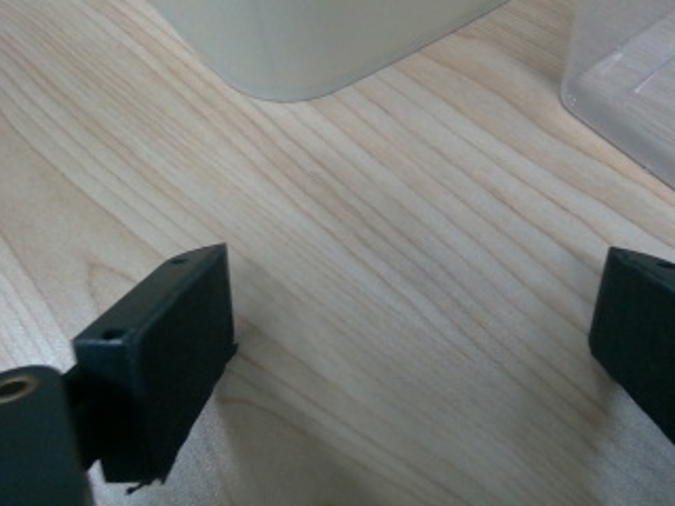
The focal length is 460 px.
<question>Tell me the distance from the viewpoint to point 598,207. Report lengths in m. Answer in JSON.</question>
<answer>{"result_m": 0.115}</answer>
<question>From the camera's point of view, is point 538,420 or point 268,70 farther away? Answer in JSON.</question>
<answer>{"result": "point 268,70"}</answer>
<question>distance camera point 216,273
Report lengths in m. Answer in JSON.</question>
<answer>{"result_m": 0.083}</answer>
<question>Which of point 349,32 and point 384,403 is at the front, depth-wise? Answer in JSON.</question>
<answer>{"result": "point 384,403"}</answer>
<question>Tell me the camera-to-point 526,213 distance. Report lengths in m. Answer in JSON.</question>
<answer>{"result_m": 0.116}</answer>
